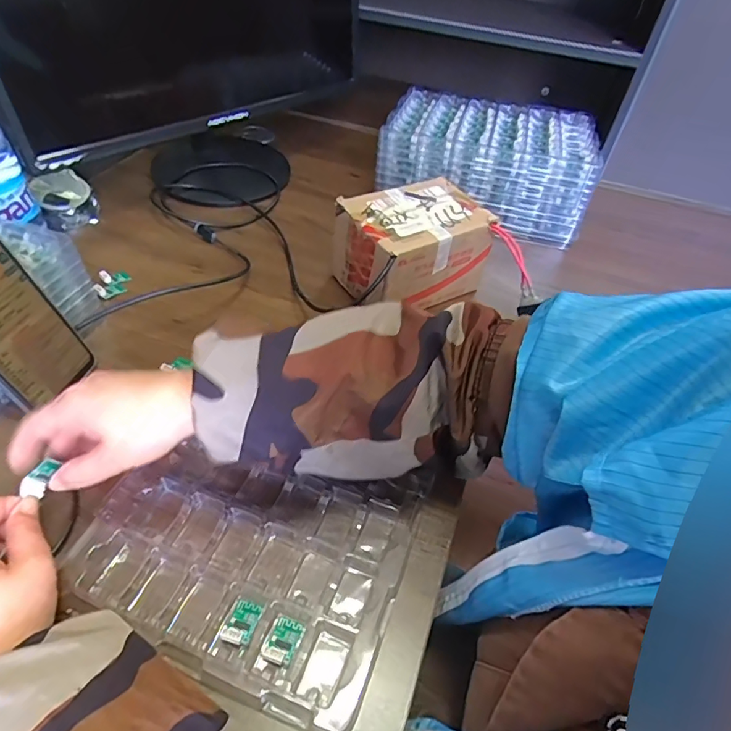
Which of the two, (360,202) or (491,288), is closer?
(360,202)

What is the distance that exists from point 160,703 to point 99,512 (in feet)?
0.471

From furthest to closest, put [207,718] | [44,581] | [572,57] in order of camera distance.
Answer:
[572,57], [44,581], [207,718]

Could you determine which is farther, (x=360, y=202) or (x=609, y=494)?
(x=360, y=202)

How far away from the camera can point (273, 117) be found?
2.693ft

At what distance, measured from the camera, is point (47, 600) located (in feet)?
0.918

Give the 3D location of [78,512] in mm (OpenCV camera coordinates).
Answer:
(-205, 105, 348)

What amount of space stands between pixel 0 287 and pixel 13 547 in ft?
0.638

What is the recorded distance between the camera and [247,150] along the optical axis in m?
0.740

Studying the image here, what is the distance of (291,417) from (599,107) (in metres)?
0.871

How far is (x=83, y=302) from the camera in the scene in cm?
47.3

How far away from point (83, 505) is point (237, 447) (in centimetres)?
14.4

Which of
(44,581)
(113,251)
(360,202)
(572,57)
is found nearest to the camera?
(44,581)

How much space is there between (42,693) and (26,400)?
0.236 metres

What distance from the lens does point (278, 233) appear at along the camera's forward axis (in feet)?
2.026

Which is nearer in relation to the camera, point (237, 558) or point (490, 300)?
point (237, 558)

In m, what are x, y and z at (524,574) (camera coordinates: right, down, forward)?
(0.086, 0.113, 0.263)

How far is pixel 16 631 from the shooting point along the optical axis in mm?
259

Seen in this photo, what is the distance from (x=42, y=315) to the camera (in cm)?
39.7

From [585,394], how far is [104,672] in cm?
27.4

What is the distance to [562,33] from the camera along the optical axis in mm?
639

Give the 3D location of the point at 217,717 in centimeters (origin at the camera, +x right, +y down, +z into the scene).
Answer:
(-7.6, 18.0, 24.9)

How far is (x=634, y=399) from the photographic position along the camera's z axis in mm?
237
